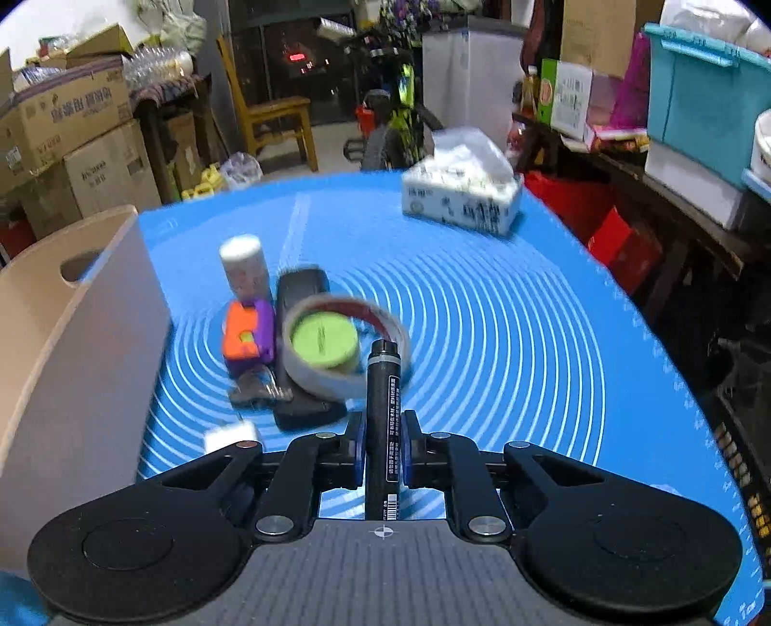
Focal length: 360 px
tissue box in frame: Yes
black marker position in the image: <382, 410>
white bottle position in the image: <243, 265>
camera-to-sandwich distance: Not visible
